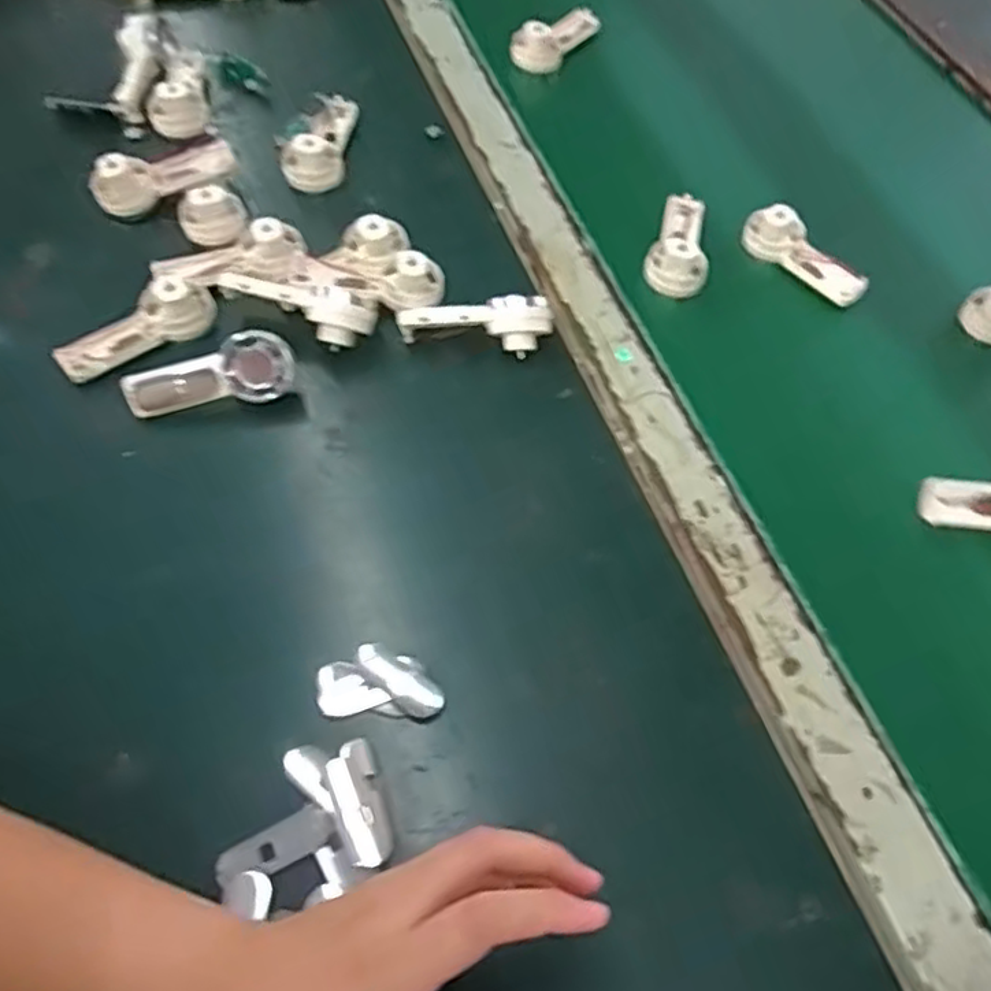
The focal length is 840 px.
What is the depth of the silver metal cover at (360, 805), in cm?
39.1
